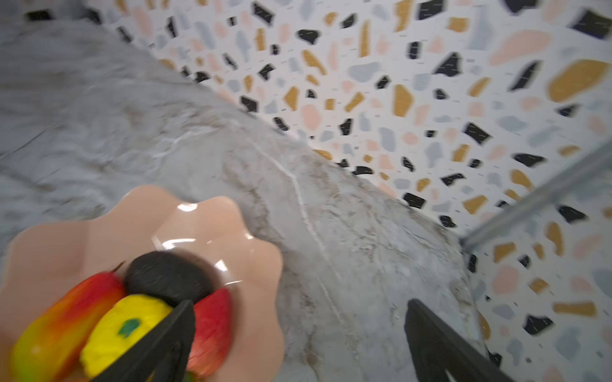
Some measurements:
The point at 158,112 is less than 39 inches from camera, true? Yes.
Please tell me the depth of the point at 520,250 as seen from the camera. 17.1 inches.
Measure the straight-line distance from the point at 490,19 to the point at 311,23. 11.9 inches.
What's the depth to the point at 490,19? 13.5 inches.
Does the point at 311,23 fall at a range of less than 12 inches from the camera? No.
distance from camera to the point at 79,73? 17.3 inches.
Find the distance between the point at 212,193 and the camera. 14.4 inches.
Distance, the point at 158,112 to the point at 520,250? 31.0 inches.
